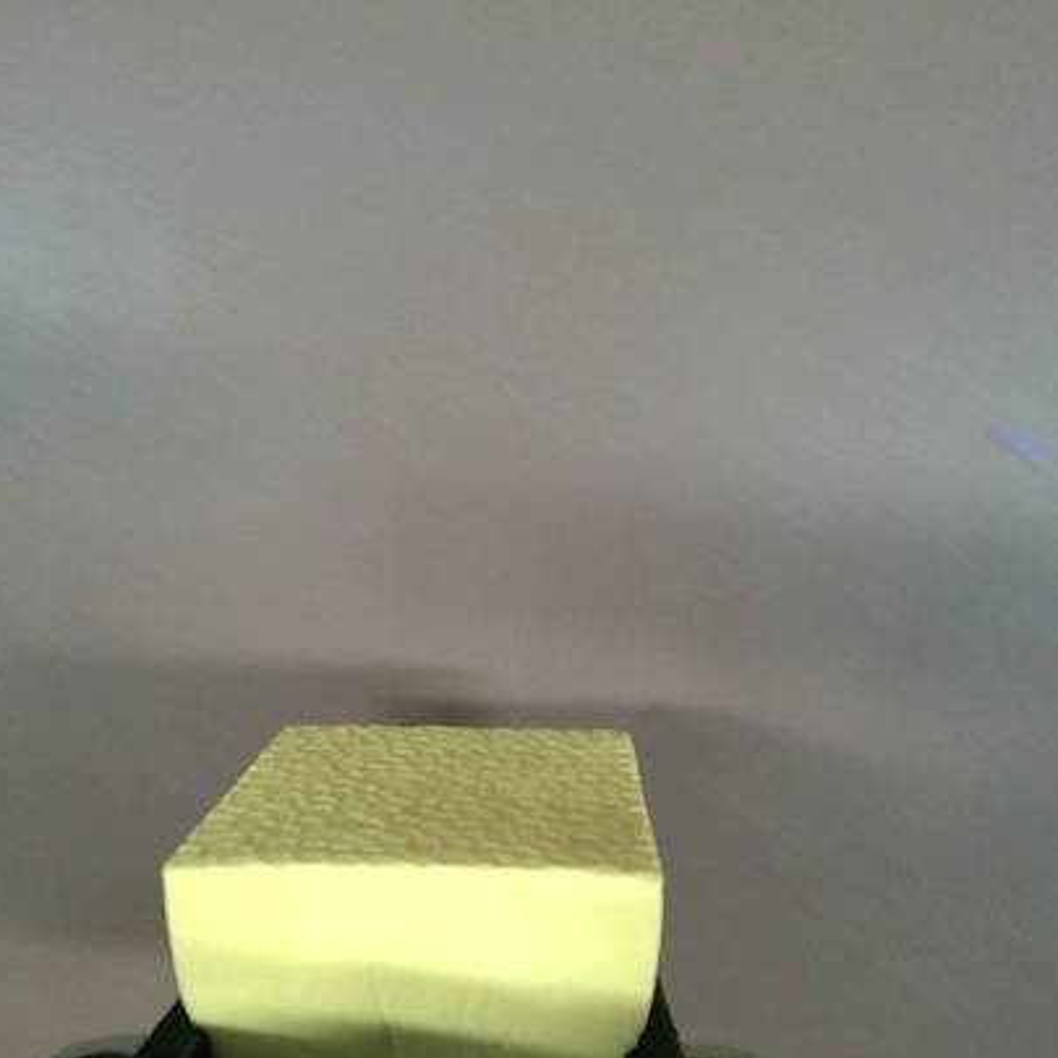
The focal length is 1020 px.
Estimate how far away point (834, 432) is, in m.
0.21
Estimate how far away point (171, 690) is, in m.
0.22
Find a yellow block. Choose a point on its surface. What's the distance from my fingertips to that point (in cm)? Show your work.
Where the fingertips would meet: pixel (433, 1021), depth ≈ 16.4 cm
Yellow block: pixel (416, 913), depth ≈ 12.0 cm
Forward = object depth - fingertip depth = 12.0 - 16.4 = -4.4 cm
Right of the fingertips ≈ 0.1 cm
Down from the fingertips ≈ -3.0 cm
Distance = √(forward² + right² + down²) = √((-4.4)² + 0.1² + (-3.0)²) = 5.3 cm
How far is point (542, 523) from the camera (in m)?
0.21
